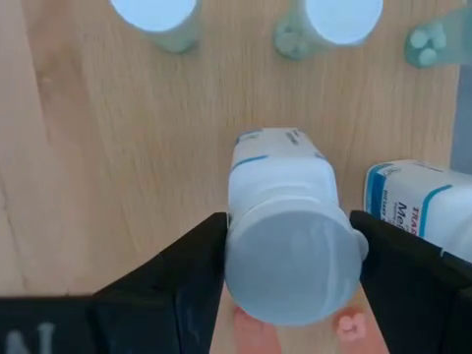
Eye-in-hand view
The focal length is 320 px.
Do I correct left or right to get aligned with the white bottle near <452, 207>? Right
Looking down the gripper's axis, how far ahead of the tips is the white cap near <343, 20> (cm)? 1.7 centimetres
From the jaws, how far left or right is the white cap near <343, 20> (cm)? Right by 1.7 centimetres
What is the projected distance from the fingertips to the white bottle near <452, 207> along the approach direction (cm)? 1.3 centimetres
